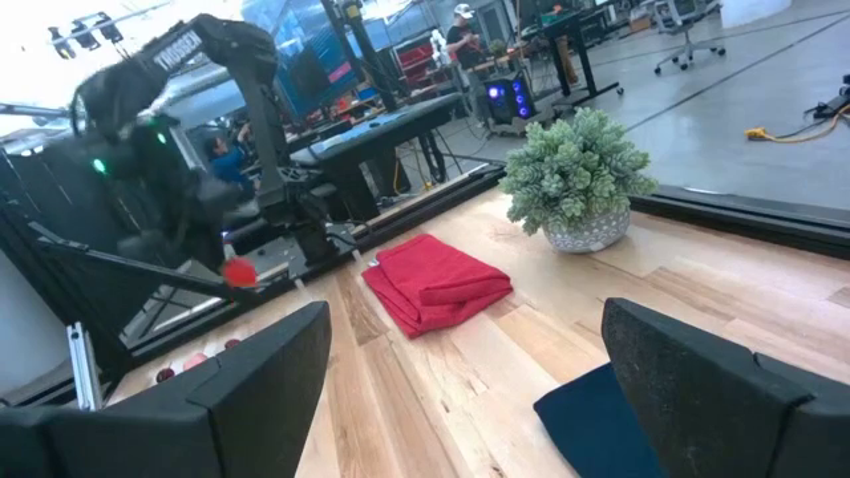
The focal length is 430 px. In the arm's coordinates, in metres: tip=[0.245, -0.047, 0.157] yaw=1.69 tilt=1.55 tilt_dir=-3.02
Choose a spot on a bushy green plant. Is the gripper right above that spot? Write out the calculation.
Bushy green plant: pixel (571, 181)
Spot straight below the gripper: below the image
Error right in the image: about 0.105 m
Error up in the image: about 0.299 m
Image right, in the arm's axes = (cos(yaw), sin(yaw)) = (cos(1.69), sin(1.69)) = (-0.119, 0.993)
Image up, in the arm's axes = (-sin(yaw), cos(yaw)) = (-0.993, -0.119)
Move = error right * image right + error up * image up = 0.105 * (-0.119, 0.993) + 0.299 * (-0.993, -0.119) = (-0.309, 0.069) m
Target = tip + move = (0.245, -0.047) + (-0.309, 0.069) = (-0.064, 0.022) m
Distance to move = sqrt((-0.309)^2 + 0.069^2) = 0.317 m
Lined up (within 0.02 m)? 0.317 >= 0.02, so no
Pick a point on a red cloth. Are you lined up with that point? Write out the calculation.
Red cloth: pixel (461, 291)
Spot straight below the gripper: below the image
Error right in the image: about -0.029 m
Error up in the image: about 0.315 m
Image right, in the arm's axes = (cos(yaw), sin(yaw)) = (cos(1.69), sin(1.69)) = (-0.119, 0.993)
Image up, in the arm's axes = (-sin(yaw), cos(yaw)) = (-0.993, -0.119)
Move = error right * image right + error up * image up = -0.029 * (-0.119, 0.993) + 0.315 * (-0.993, -0.119) = (-0.309, -0.066) m
Target = tip + move = (0.245, -0.047) + (-0.309, -0.066) = (-0.064, -0.113) m
Distance to move = sqrt((-0.309)^2 + (-0.066)^2) = 0.316 m
Lined up (within 0.02 m)? 0.316 >= 0.02, so no
